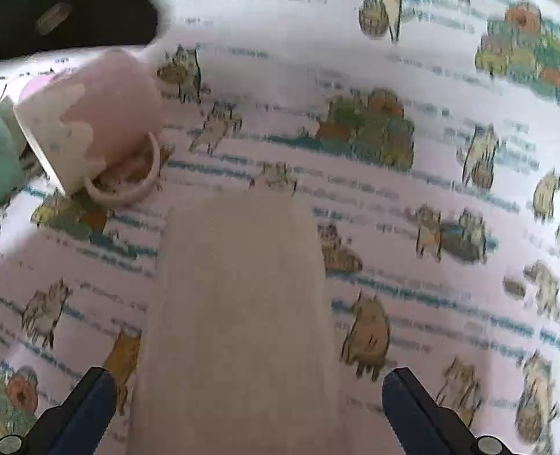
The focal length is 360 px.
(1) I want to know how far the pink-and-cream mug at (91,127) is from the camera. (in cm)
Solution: 19.5 centimeters
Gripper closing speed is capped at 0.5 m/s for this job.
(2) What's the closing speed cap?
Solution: 0.5 m/s
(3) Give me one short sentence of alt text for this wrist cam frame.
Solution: A pale blocky object and a tipped-over mug on a patterned cloth, seen from a gripper camera.
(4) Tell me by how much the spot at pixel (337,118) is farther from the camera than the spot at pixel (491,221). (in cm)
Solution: 4.1 centimeters
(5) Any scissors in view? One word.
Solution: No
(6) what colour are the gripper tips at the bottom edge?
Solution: Black
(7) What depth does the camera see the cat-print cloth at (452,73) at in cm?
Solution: 20.2 centimeters
